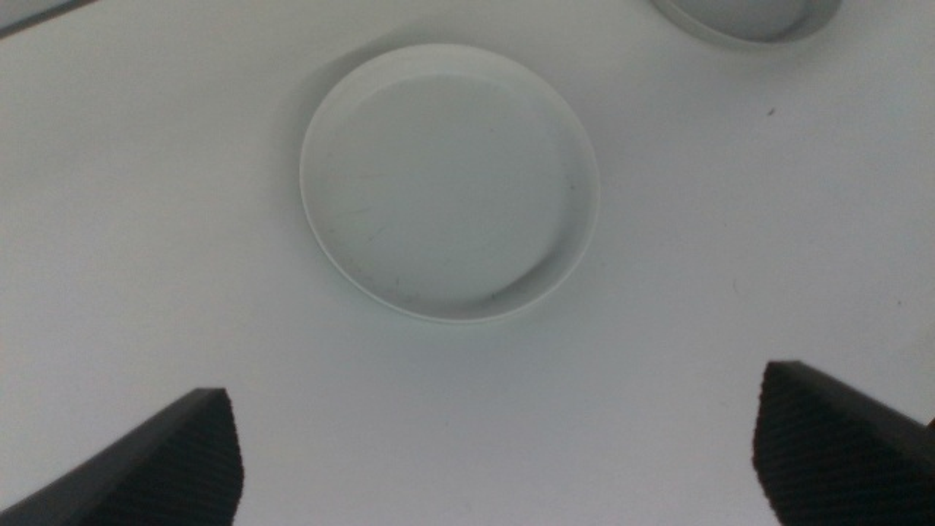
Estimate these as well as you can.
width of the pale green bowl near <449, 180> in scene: 18.8 cm.
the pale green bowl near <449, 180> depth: 42.3 cm.
